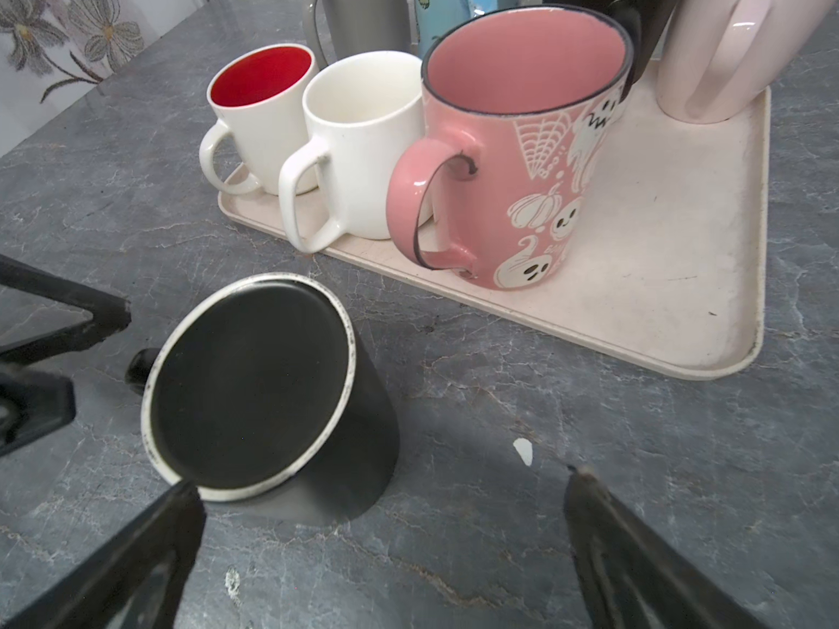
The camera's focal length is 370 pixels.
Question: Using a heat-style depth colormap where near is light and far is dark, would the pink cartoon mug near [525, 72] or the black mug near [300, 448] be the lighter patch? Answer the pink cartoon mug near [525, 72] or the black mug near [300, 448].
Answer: the black mug

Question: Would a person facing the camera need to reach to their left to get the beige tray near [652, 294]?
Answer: yes

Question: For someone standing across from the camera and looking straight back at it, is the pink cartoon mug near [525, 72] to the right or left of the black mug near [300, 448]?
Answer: left

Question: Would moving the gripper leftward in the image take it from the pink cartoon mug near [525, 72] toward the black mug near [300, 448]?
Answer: yes

